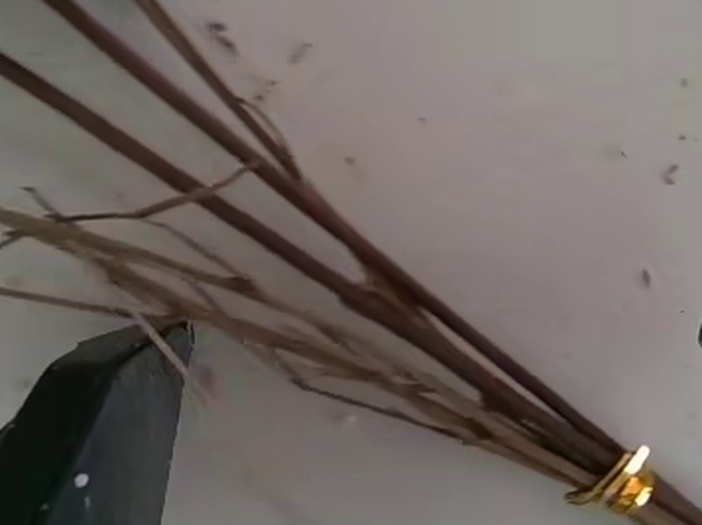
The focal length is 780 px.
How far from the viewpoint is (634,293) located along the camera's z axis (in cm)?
12.4

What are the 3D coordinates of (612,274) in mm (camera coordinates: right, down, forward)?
(42, 2, 123)

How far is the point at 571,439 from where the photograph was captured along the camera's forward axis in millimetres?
120

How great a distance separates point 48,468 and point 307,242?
0.056 metres

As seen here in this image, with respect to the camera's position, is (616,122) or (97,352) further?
(616,122)

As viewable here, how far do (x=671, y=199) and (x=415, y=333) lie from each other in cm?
4.8

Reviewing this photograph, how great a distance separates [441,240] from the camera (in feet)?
0.391

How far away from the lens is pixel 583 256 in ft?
0.402

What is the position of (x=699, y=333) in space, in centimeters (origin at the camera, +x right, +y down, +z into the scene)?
(5.2, 1.1, 11.4)

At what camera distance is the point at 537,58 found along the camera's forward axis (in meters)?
0.124

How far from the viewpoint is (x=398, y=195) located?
0.118 m

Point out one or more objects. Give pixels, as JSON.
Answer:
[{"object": "gold band", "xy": [616, 482]}]

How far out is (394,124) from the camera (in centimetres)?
11.9

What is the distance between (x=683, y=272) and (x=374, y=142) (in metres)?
0.055

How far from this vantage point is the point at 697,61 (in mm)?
128

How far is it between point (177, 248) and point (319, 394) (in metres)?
0.029

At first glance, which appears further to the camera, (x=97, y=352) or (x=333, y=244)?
(x=333, y=244)
